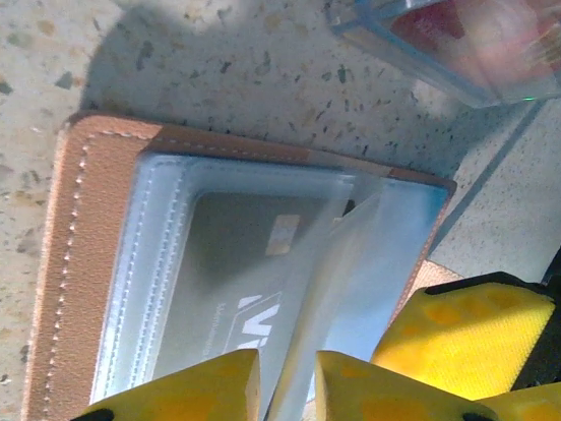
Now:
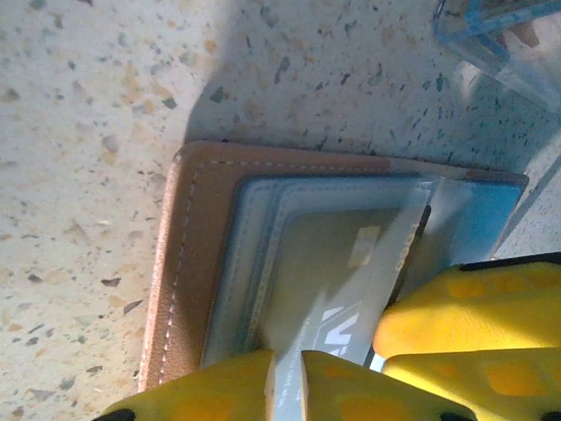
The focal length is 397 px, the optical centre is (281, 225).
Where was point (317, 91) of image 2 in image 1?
[193, 79]
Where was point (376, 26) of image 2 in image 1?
[257, 13]
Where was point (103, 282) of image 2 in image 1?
out of view
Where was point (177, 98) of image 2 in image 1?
[12, 82]
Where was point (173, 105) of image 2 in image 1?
[8, 90]
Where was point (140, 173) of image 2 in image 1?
out of view
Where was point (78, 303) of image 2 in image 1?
out of view
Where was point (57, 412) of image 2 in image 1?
out of view
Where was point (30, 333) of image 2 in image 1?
out of view
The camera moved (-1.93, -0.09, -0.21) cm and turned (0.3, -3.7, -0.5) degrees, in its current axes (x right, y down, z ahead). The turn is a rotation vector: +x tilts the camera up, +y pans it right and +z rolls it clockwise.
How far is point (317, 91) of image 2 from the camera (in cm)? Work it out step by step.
In image 1: (193, 79)
Lens distortion: small
Without the rotation = (193, 79) rotated by (-0.3, 3.7, 0.5) degrees = (221, 82)
Parallax in x = 221 - 317 = -96 px
Pixels from centre = 221 - 281 = -60 px
Depth = (focal length * move right - pixels from centre * move ahead) / parallax = (397 * (-1.93) - (-60) * (-0.21)) / (-96) = (-766.21 - 12.6) / (-96) = -778.81 / (-96) = 8.1 cm
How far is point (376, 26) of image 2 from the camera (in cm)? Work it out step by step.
In image 1: (257, 13)
Lens distortion: small
Without the rotation = (257, 13) rotated by (-0.3, 3.7, 0.5) degrees = (285, 16)
Parallax in x = 285 - 376 = -91 px
Pixels from centre = 285 - 281 = 4 px
Depth = (focal length * move right - pixels from centre * move ahead) / parallax = (397 * (-1.93) - 4 * (-0.21)) / (-91) = (-766.21 - (-0.84)) / (-91) = -765.37 / (-91) = 8.4 cm
